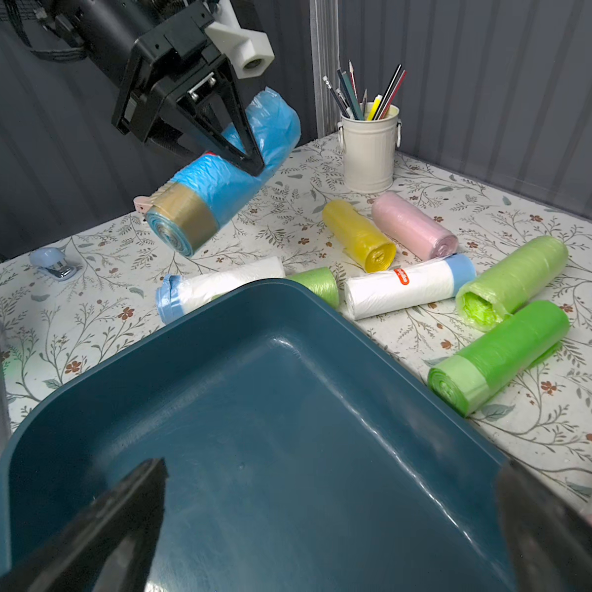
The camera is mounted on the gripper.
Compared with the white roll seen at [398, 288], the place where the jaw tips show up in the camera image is lower.
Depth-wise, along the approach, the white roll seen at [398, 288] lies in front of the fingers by 26.7cm.
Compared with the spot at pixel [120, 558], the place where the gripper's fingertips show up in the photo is higher.
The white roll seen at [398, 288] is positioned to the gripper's right.
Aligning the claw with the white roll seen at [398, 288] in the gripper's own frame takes 6.9cm right and 7.4cm down.
